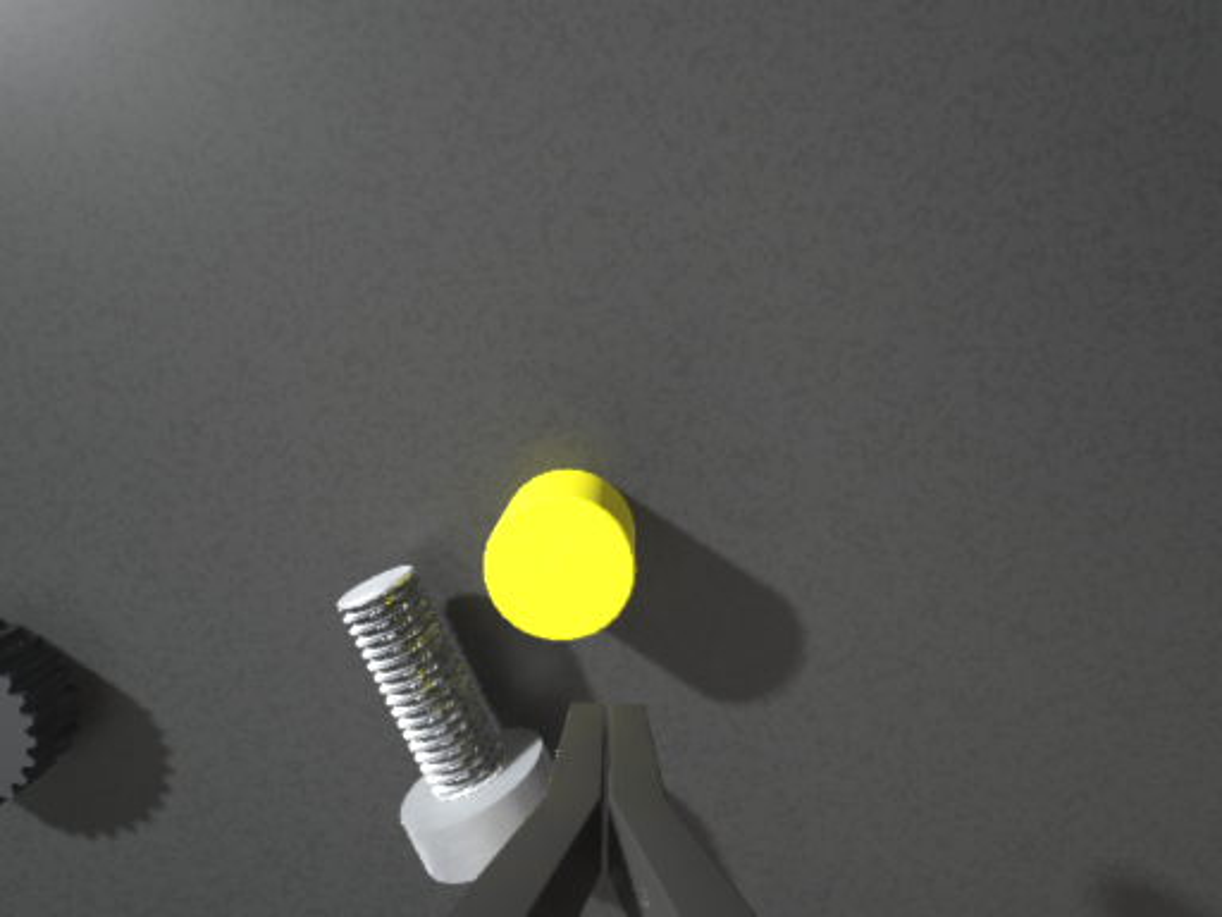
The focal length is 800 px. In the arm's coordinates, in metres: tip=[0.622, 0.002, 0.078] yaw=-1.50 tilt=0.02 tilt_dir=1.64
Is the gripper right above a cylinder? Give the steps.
Cylinder: pixel (562, 557)
Spot straight below the gripper: (613, 608)
Offset right in the picture: about -0.011 m
Offset up in the picture: about 0.012 m
Picture right, in the arm's axes = (cos(yaw), sin(yaw)) = (cos(-1.50), sin(-1.50)) = (0.071, -0.997)
Picture up, in the arm's axes = (-sin(yaw), cos(yaw)) = (0.997, 0.071)
Move = offset right * picture right + offset up * picture up = -0.011 * (0.071, -0.997) + 0.012 * (0.997, 0.071) = (0.011, 0.012) m
Goal = tip + move = (0.622, 0.002) + (0.011, 0.012) = (0.633, 0.014) m
Length of the move = sqrt(0.011^2 + 0.012^2) = 0.016 m
Lined up (within 0.02 m)? 0.016 < 0.02, so yes
